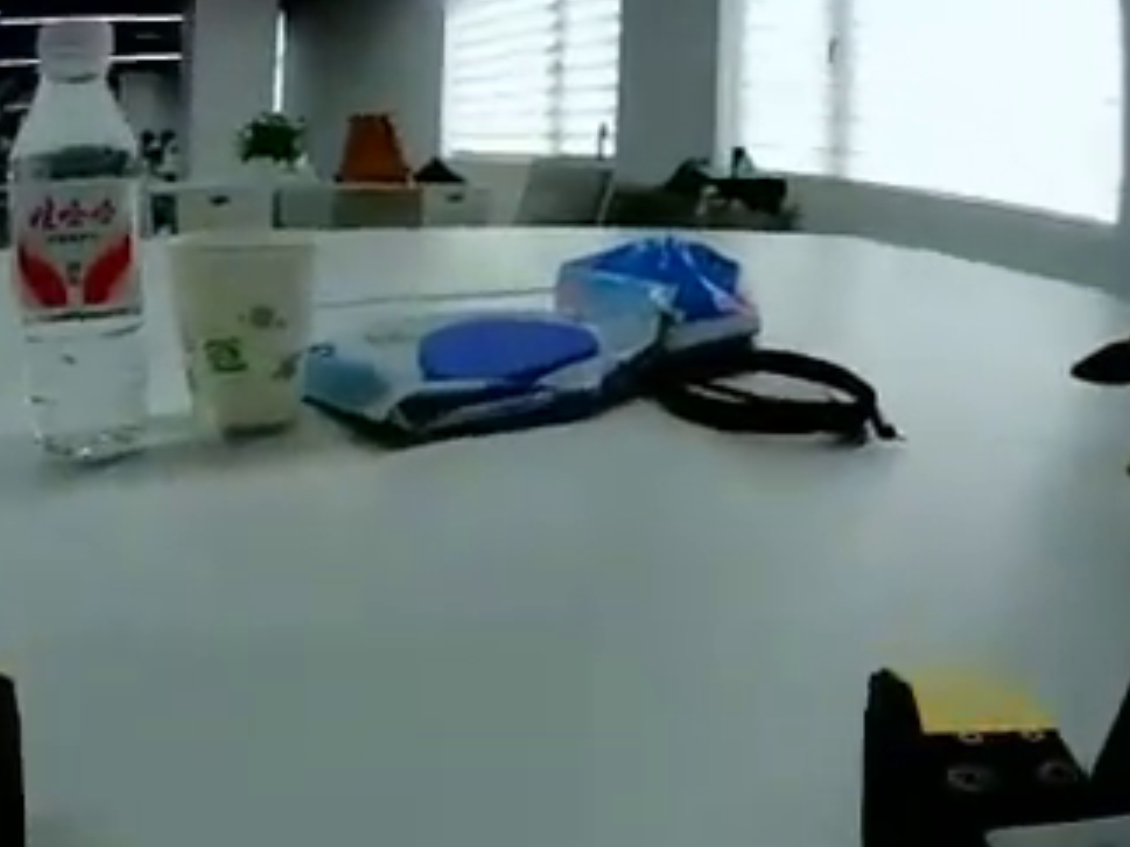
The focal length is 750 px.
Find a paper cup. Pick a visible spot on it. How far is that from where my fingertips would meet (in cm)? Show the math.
Where the fingertips would meet: pixel (446, 626), depth ≈ 12.4 cm
Paper cup: pixel (243, 288), depth ≈ 29.4 cm
Forward = object depth − fingertip depth = 29.4 − 12.4 = 17.0 cm
Right of the fingertips ≈ -8.6 cm
Down from the fingertips ≈ -7.1 cm
Distance = √(forward² + right² + down²) = √(17.0² + (-8.6)² + (-7.1)²) = 20.3 cm
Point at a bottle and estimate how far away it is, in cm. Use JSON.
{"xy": [71, 176], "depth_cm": 24.6}
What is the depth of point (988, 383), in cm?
44.6
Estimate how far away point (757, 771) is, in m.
0.135
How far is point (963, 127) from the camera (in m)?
2.069
